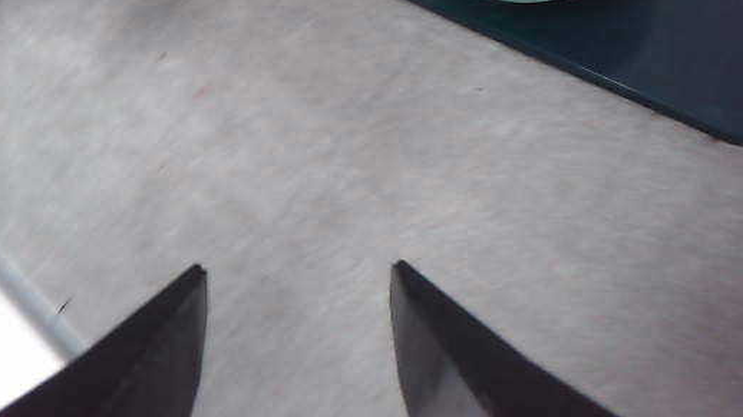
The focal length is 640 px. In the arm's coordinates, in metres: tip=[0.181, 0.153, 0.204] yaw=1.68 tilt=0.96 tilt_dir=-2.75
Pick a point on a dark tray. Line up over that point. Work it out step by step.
Dark tray: at (654, 35)
Where the gripper would land: (455, 410)
Offset right in the image ≈ 0.113 m
Offset up in the image ≈ 0.159 m
Image right, in the arm's axes = (cos(yaw), sin(yaw)) = (cos(1.68), sin(1.68)) = (-0.109, 0.994)
Image up, in the arm's axes = (-sin(yaw), cos(yaw)) = (-0.994, -0.109)
Move = offset right × image right + offset up × image up = 0.113 × (-0.109, 0.994) + 0.159 × (-0.994, -0.109) = (-0.170, 0.095) m
Target = tip + move = (0.181, 0.153) + (-0.170, 0.095) = (0.011, 0.248) m
Distance to move = √((-0.170)² + 0.095²) = 0.195 m
Lined up before moving (within 0.02 m)? 0.195 ≥ 0.02, so no
